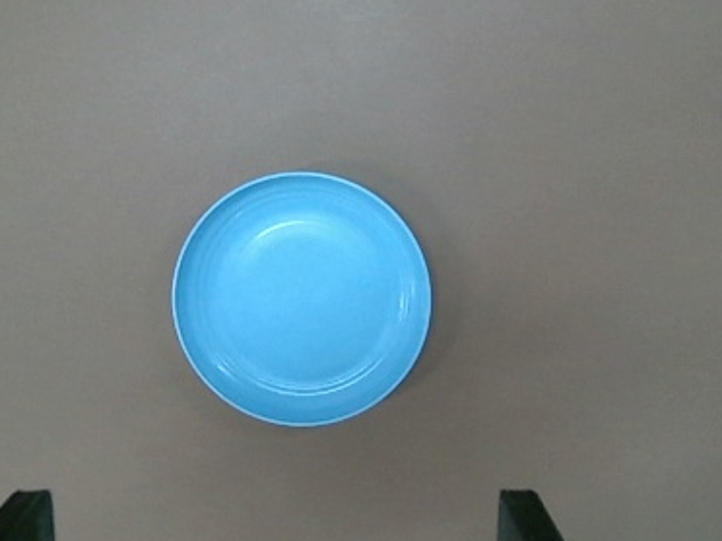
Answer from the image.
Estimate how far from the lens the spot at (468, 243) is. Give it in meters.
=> The depth is 0.593 meters.
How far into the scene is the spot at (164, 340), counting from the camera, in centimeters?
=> Around 60.3 centimeters.
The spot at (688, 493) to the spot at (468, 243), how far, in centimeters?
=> ~27.3 centimeters
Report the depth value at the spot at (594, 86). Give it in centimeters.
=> I'd say 57.3 centimeters.
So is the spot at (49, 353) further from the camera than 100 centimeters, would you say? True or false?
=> False.
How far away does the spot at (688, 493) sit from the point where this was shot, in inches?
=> Maybe 24.8 inches.
